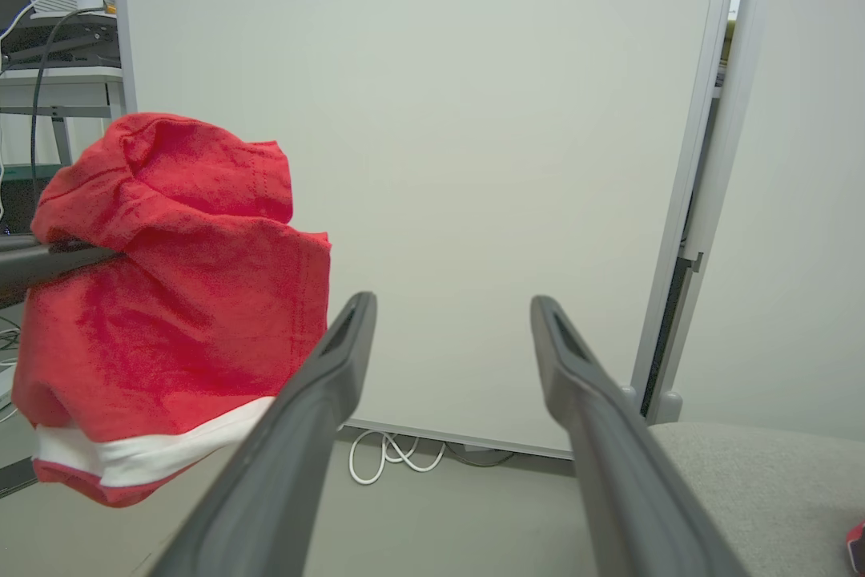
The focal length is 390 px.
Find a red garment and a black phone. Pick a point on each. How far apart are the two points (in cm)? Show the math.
Red garment: at (173, 333), depth ≈ 18.7 cm
Black phone: at (20, 478), depth ≈ 71.0 cm
Difference across the image ≈ 79.1 cm
Depth difference = 71.0 - 18.7 = 52.3 cm
Distance = √(difference across the image² + depth difference²) = √(79.1² + 52.3²) = 94.8 cm
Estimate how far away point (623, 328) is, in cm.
69.7
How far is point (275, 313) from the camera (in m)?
0.208
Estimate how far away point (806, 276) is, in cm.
61.6
